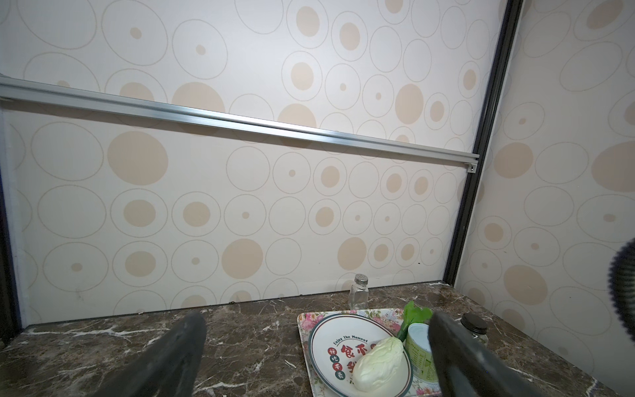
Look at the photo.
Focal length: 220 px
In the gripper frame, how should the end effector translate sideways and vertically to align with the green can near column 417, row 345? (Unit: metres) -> The sideways and vertical offset from the gripper's axis to the green can near column 417, row 345 is 0.193 m right and 0.330 m down.
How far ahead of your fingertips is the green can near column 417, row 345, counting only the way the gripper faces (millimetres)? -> The forward offset of the green can near column 417, row 345 from the gripper's fingertips along the gripper's pointing direction is 192 mm.
